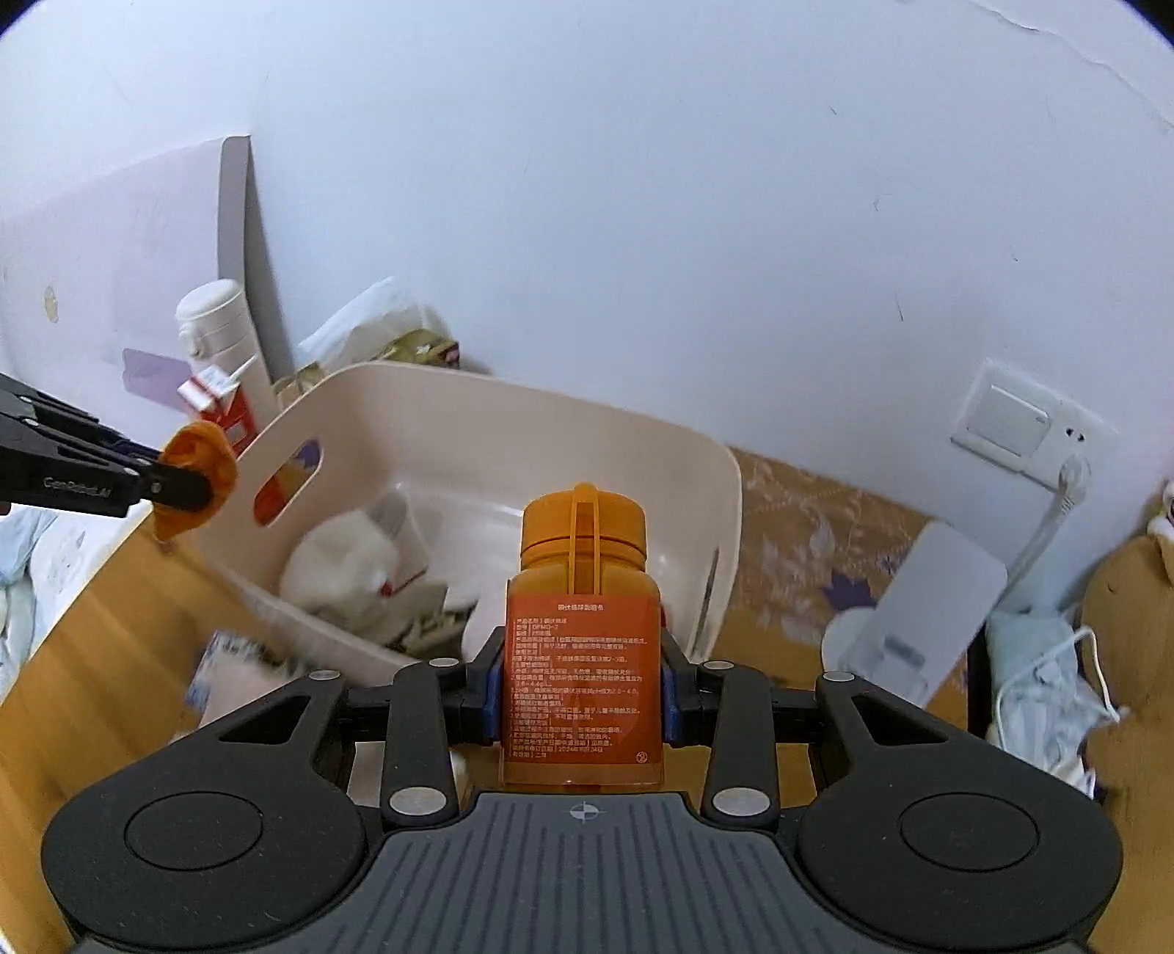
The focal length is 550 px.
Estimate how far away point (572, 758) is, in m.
0.098
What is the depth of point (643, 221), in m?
0.388
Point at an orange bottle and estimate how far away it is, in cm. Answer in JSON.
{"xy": [588, 654], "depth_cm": 10.6}
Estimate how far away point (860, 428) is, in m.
0.420
